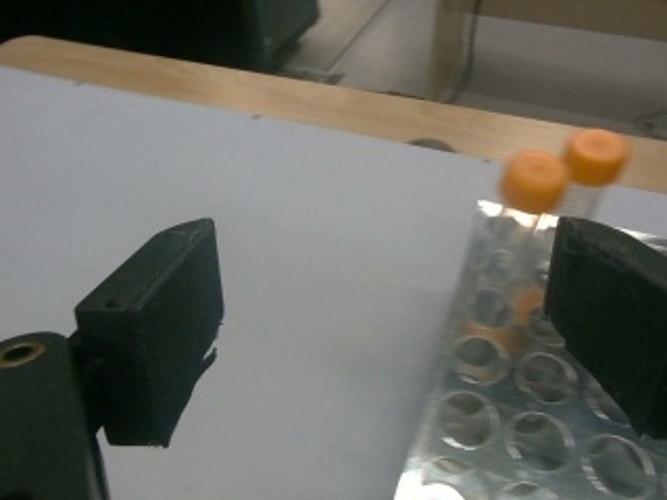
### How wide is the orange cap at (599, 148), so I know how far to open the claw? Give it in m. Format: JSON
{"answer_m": 0.019}

